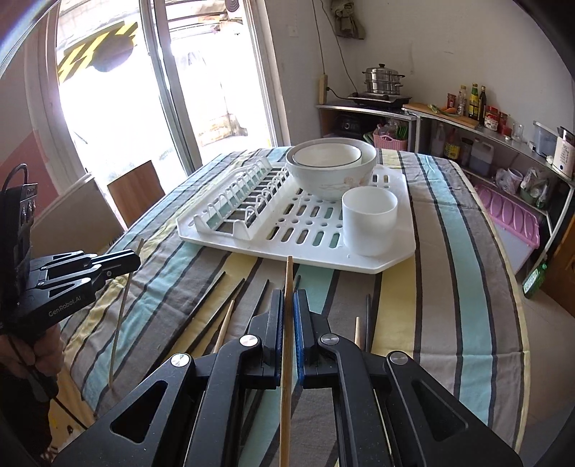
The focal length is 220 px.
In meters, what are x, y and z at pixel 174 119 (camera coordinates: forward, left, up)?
(0.986, 0.624, 0.683)

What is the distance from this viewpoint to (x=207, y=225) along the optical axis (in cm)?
33.9

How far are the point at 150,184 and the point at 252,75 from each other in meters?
0.994

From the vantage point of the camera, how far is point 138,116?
2.869 feet

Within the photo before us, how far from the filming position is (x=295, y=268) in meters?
0.276

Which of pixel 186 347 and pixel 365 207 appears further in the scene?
pixel 365 207

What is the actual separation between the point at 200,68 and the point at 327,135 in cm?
139.8

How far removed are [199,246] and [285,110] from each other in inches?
50.24

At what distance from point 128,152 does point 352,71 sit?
170.9 cm

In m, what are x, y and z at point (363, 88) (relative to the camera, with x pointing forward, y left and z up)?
(1.401, -0.629, 1.237)

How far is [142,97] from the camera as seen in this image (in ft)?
2.707

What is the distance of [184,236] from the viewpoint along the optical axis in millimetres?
345

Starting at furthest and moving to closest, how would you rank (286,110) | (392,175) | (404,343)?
(286,110) > (392,175) > (404,343)

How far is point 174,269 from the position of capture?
1.005 feet

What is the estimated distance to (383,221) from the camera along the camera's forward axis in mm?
222

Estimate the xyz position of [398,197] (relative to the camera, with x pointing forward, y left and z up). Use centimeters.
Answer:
(33.4, -19.0, 7.4)

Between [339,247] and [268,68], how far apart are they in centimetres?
140.1

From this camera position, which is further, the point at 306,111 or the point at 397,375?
the point at 306,111

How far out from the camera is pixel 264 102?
1292mm

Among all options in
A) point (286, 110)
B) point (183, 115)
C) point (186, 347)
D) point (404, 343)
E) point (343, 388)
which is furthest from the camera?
point (286, 110)

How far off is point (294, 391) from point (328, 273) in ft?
0.466

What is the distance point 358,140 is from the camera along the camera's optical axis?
37.3cm

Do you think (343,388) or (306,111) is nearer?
(343,388)
